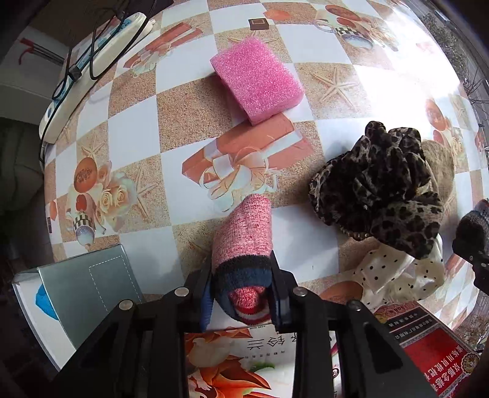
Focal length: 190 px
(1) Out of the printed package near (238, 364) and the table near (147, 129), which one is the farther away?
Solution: The table lies farther out.
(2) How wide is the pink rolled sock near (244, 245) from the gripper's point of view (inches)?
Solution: Roughly 1 in.
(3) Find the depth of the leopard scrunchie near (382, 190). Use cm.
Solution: That's 9 cm.
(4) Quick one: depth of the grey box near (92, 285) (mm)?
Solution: That's 104 mm.
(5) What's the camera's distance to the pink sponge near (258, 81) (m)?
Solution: Estimated at 0.11 m.
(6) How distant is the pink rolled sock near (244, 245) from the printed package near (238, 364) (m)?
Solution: Somewhere around 0.09 m.
